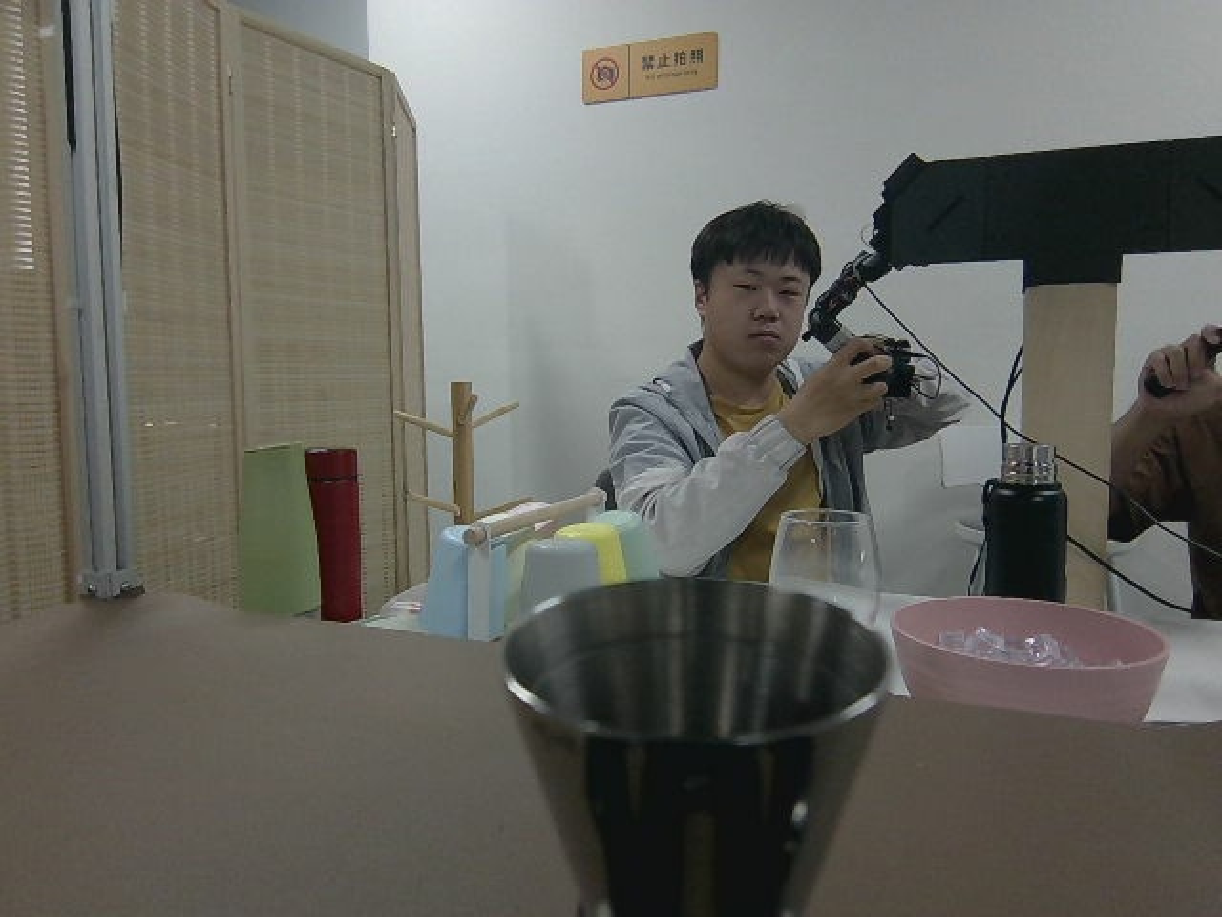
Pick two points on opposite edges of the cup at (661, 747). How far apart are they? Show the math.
Actual span ≈ 8.2 cm
Edges: (527, 747), (865, 747)
Span in pixels = 865 - 527 = 338 px
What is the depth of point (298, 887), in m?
0.334
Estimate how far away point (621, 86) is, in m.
2.533
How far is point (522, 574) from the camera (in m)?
0.777
